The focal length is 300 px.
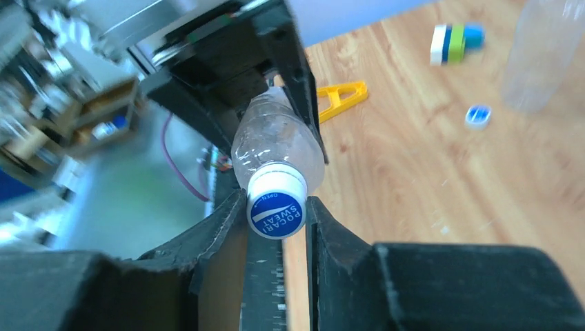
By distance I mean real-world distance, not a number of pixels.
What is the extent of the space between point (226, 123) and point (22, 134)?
302.0cm

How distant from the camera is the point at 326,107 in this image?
56.3cm

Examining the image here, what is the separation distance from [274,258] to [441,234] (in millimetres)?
221

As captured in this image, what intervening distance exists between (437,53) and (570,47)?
0.21 m

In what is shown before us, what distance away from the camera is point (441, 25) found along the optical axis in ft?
1.96

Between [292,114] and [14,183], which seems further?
[14,183]

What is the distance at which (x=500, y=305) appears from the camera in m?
0.03

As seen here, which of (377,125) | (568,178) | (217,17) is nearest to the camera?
(217,17)

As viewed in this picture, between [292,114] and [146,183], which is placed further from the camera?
[146,183]

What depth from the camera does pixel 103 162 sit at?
0.72 metres

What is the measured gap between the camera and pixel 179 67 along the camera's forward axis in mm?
179

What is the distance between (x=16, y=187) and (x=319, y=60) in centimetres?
105.9

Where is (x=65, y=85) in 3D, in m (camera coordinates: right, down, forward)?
(-1.817, -0.639, 2.379)

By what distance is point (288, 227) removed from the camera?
0.490ft

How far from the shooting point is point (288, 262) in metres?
0.41

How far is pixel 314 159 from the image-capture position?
185 mm

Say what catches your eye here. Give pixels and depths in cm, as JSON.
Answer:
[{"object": "loose blue-and-white cap", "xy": [478, 114], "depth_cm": 42.8}]

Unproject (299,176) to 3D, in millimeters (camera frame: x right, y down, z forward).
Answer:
(5, 6, 154)
